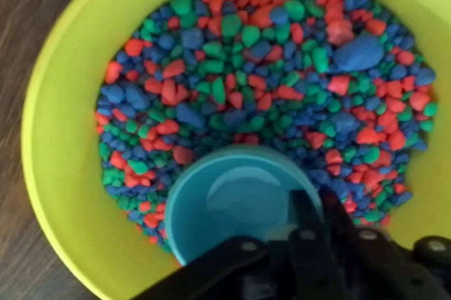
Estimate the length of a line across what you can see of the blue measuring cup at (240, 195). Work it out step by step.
Actual size ≈ 5.6 cm
Endpoints: (165, 216), (307, 178)
Apparent size = √((307 - 165)² + (216 - 178)²) = 147 px
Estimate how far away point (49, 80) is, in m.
0.13
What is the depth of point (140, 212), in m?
0.19
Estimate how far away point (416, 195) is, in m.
0.19
